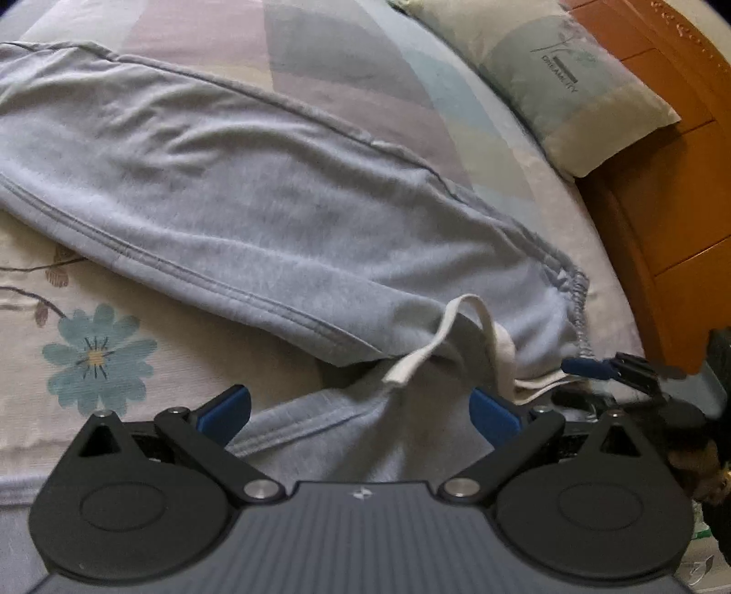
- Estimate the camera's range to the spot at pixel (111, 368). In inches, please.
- 5.8 inches
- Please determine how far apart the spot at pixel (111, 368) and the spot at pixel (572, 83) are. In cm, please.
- 80.3 centimetres
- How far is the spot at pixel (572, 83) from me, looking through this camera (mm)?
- 470 millimetres
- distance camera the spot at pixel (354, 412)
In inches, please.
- 7.5 inches
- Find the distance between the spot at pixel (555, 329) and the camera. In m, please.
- 0.340 metres
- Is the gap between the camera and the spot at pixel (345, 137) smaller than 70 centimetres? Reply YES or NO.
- YES
